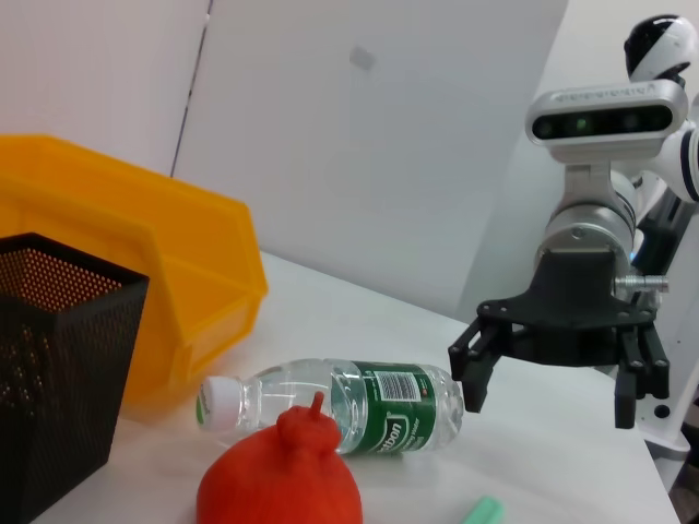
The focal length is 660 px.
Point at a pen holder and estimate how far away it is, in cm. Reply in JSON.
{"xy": [57, 354], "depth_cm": 28.1}
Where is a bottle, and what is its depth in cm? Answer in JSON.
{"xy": [389, 408], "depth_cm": 42.3}
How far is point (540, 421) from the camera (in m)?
0.59
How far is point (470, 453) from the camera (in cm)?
49.5
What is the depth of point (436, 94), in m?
0.78
